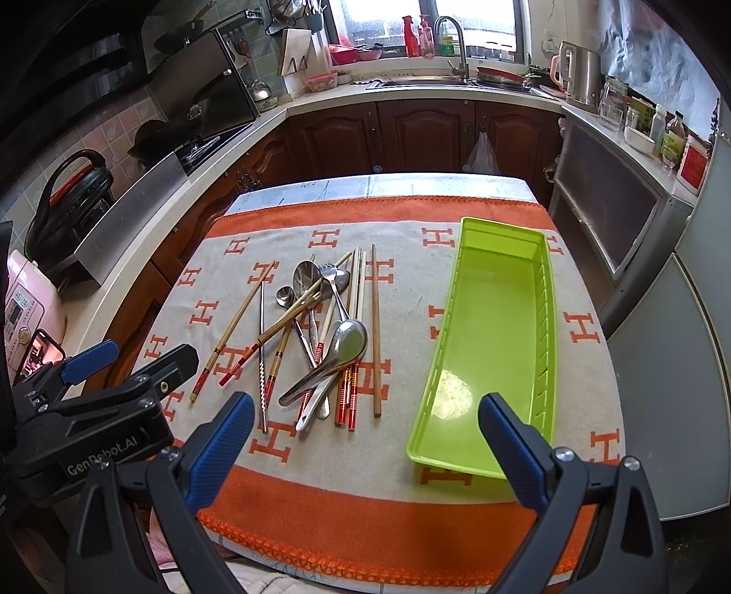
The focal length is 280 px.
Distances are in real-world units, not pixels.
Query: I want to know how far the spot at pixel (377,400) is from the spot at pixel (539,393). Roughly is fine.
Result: I'd say 0.16m.
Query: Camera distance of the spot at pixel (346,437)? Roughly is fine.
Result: Looks like 0.25m.
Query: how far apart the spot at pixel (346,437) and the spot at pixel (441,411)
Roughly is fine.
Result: Around 0.09m.
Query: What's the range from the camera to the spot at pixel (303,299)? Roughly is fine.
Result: Roughly 0.34m from the viewpoint.
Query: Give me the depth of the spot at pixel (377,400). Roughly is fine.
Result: Somewhere near 0.26m.
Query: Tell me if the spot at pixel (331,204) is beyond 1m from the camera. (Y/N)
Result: N
